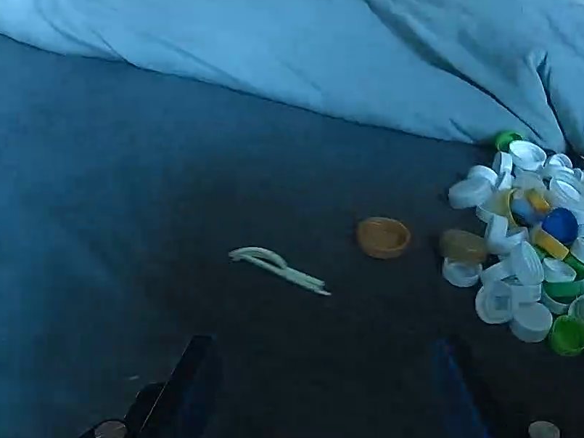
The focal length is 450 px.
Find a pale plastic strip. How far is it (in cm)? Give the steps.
Location: (278, 268)
Edge pixels: (235, 249), (325, 284)
Apparent size = sqrt((325 - 235)^2 + (284 - 249)^2) = 97 px
Physical size ≈ 6.9 cm
Distance from the camera = focal length * physical size / apparent size = 450 * 6.9 / 97 = 32.0 cm
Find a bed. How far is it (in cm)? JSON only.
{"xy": [68, 192], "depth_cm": 35.4}
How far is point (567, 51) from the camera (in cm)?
44.1
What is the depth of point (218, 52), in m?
0.516
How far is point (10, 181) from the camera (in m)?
0.358
